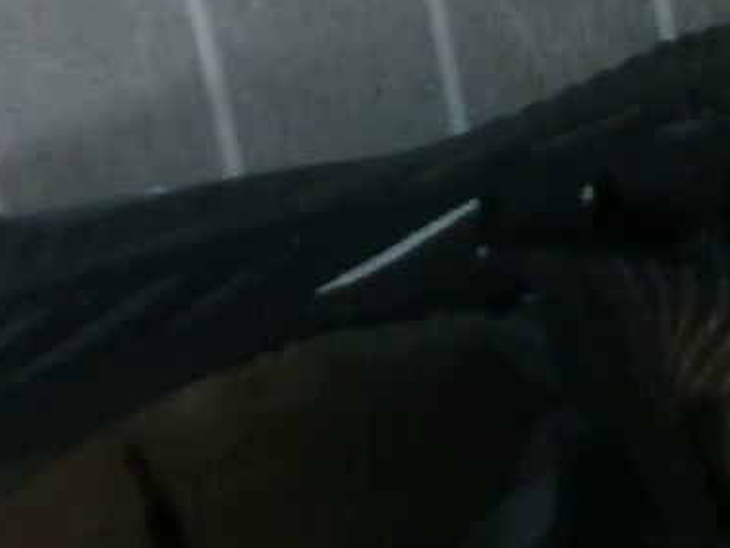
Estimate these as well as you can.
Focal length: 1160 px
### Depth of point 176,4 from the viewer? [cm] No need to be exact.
19

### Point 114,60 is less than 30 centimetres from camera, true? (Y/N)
Y

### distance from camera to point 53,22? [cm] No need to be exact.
19

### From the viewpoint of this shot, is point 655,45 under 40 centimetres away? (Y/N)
Y

